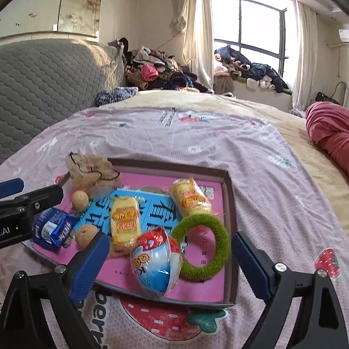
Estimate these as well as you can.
The blue snack packet at pixel (52, 228) is at a depth of 17.7 cm.
From the lens, pixel (159, 69) is about 147.9 cm away.
The actual distance between pixel (137, 232) and the blue snack packet at pixel (52, 228) is close to 12.9 cm.
The shallow grey tray at pixel (173, 168) lies at roughly 30.7 cm from the camera.
